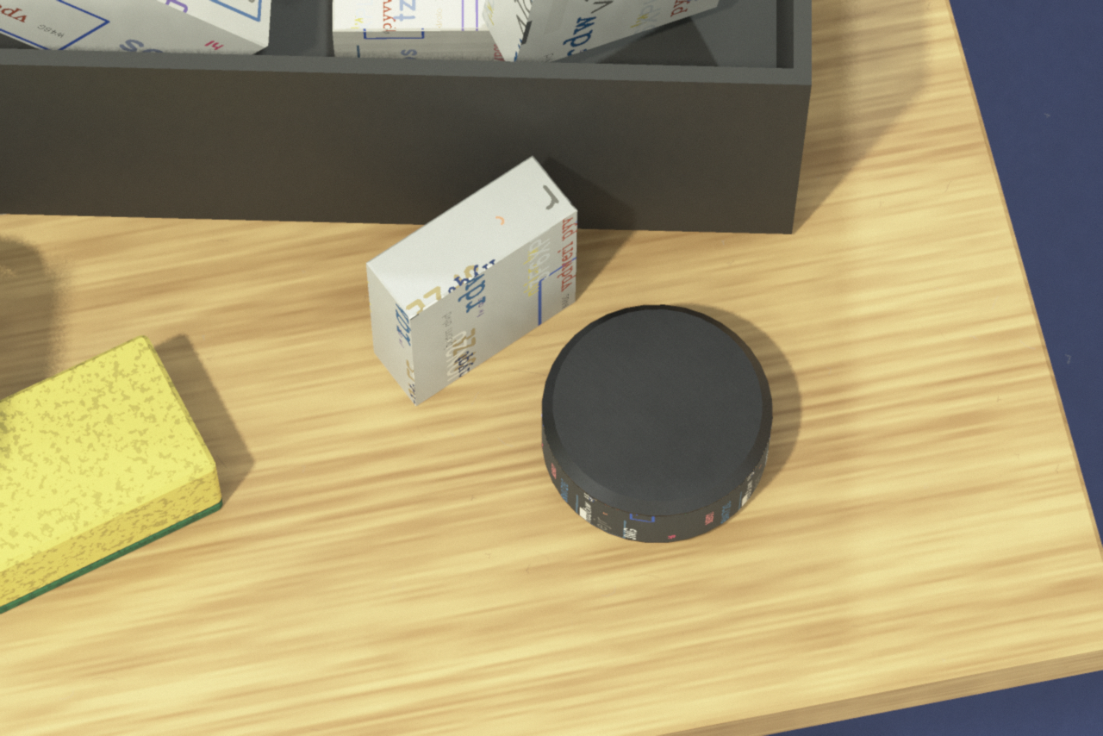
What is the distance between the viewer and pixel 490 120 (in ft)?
4.759

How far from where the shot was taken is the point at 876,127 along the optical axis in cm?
155.1

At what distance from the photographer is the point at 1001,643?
1463mm

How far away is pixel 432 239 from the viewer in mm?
1442

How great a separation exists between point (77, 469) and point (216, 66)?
0.155 m

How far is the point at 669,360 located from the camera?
1.471 meters

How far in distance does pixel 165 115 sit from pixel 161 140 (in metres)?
0.020

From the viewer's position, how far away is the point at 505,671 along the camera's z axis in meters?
1.458

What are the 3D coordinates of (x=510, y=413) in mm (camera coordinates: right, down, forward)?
(-15, 17, 1501)

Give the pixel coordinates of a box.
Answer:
(473, 280)

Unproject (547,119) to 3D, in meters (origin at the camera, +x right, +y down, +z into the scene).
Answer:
(-0.001, -0.090, 1.449)

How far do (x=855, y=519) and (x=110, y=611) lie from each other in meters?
0.277

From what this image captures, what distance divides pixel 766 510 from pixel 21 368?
286mm

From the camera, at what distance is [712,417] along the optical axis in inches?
57.55

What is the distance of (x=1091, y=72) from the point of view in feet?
7.848

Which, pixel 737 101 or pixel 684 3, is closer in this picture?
pixel 737 101
